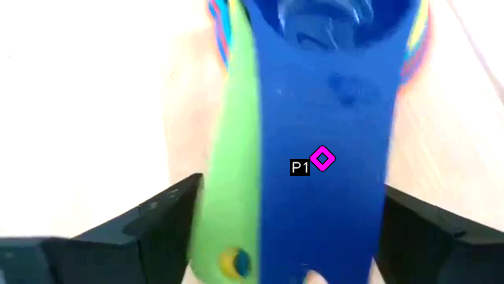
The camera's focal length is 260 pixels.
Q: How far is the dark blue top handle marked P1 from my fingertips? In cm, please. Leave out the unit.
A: 3.6
